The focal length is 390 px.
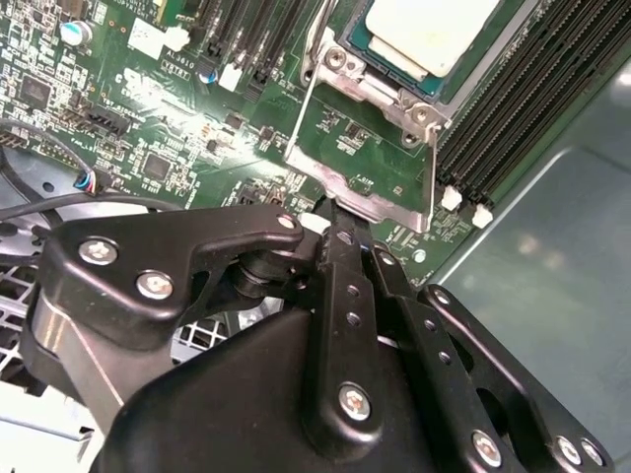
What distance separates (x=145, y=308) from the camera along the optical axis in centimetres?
6.4

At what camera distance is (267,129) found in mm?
183

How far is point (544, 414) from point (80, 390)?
0.095m

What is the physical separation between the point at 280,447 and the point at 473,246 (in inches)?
7.23

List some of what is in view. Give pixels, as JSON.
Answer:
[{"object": "cpu cover", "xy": [381, 208]}]

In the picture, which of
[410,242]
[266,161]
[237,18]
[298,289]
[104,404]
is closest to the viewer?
[104,404]

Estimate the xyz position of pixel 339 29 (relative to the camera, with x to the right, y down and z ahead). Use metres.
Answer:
(0.011, -0.085, 0.161)

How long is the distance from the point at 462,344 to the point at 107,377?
0.281 ft

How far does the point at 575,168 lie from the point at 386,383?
154 mm

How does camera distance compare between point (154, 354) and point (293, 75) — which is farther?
point (293, 75)

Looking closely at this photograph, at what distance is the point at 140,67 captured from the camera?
16.7 cm

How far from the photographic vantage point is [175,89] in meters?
0.173

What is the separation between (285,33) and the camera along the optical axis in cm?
16.1

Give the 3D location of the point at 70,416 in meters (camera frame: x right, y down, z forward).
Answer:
(-0.104, 0.078, 0.165)

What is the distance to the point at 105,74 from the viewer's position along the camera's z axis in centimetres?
16.8

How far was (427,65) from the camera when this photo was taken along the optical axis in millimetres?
162

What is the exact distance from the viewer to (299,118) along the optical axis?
0.175m

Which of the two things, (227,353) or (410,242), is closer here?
(227,353)
